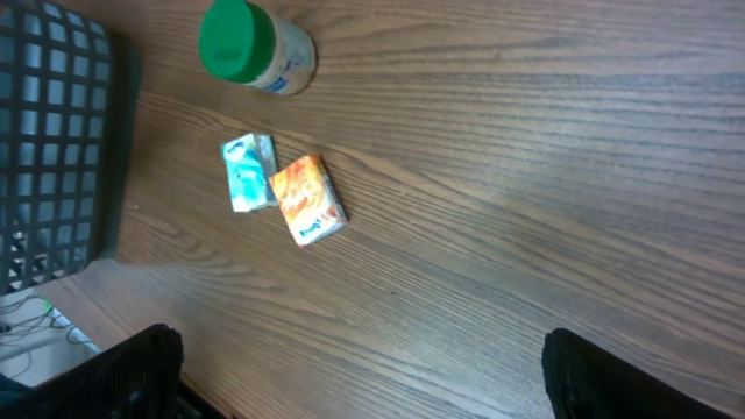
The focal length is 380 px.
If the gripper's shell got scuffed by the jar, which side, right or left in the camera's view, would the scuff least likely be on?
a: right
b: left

a: right

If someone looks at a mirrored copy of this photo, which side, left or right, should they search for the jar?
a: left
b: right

b: right

